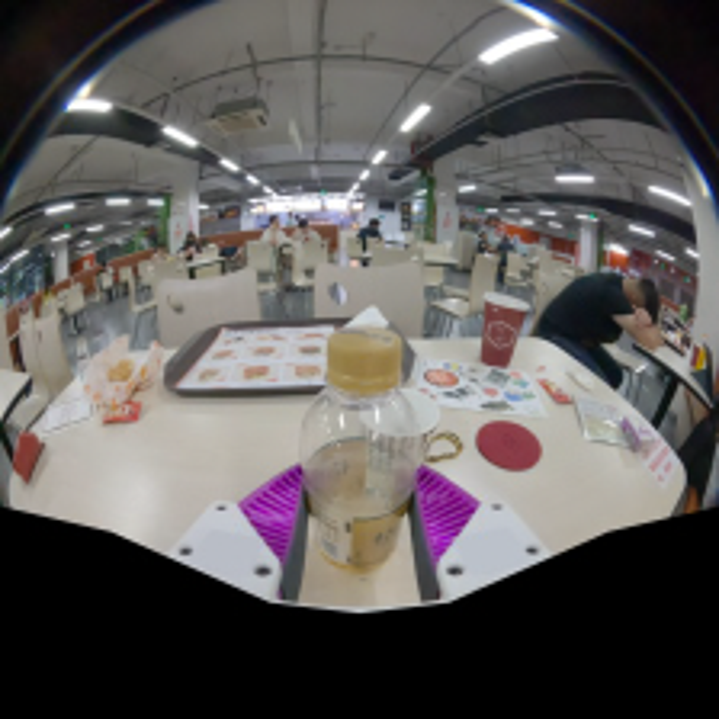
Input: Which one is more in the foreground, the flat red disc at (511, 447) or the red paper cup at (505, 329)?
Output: the flat red disc
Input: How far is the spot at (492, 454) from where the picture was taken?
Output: 28.7 centimetres
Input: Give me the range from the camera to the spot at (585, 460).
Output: 25.3 centimetres
